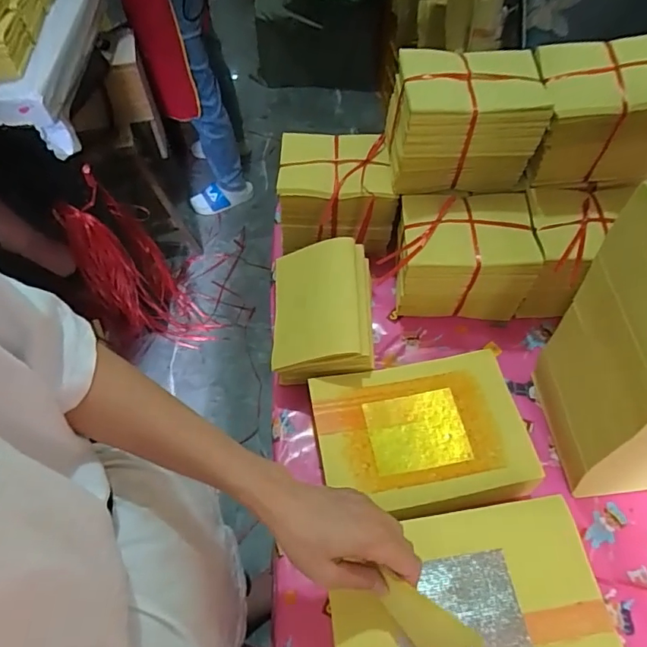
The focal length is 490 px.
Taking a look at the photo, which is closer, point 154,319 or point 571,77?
point 571,77

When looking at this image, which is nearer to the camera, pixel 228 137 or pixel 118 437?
pixel 118 437

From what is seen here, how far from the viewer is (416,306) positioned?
0.67 meters

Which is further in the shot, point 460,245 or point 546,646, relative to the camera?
point 460,245

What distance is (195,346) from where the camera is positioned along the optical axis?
5.012ft

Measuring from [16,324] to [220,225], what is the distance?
5.276 feet

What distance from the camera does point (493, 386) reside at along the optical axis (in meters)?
0.57

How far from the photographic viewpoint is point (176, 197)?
1.80 metres

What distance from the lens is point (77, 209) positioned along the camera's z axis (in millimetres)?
1106

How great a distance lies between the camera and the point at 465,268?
0.59 m

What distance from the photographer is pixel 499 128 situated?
563 millimetres

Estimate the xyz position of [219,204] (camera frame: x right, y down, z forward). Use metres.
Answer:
(-0.379, -0.435, 1.779)

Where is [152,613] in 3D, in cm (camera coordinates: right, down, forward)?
(-12.4, 21.0, 35.2)

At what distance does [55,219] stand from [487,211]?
1.03 m

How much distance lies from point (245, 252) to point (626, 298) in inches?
55.25

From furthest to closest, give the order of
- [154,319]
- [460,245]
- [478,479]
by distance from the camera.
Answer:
[154,319], [460,245], [478,479]

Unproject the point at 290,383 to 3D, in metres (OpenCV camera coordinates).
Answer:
(-0.043, 0.079, 0.637)

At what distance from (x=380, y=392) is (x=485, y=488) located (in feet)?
0.50

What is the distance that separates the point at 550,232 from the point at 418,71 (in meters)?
0.25

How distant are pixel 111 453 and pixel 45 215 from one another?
96.8 cm

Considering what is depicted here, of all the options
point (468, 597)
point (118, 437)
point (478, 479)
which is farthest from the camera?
point (478, 479)

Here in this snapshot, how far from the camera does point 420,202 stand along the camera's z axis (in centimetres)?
62.9

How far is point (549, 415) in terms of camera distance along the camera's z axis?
0.59 m
